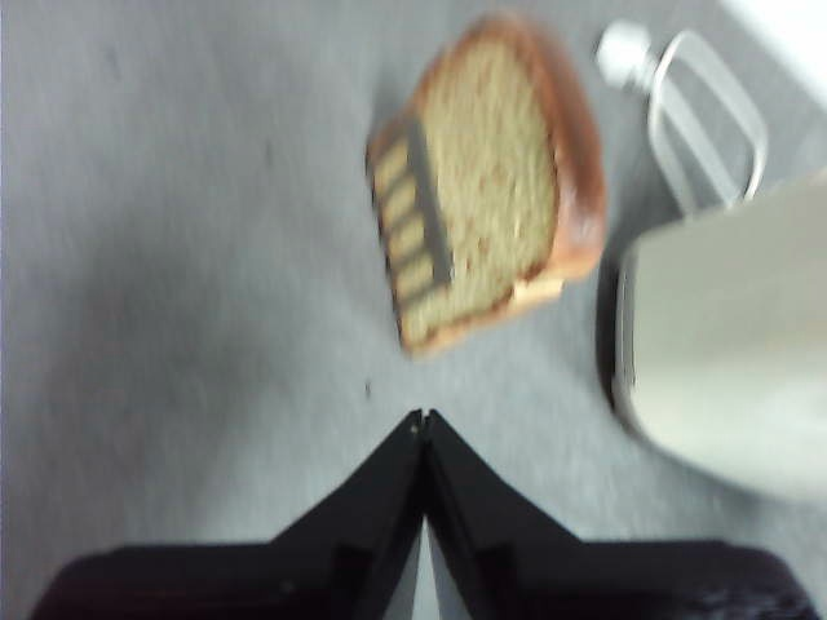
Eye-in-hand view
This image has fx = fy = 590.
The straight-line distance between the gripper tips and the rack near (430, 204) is 15cm.
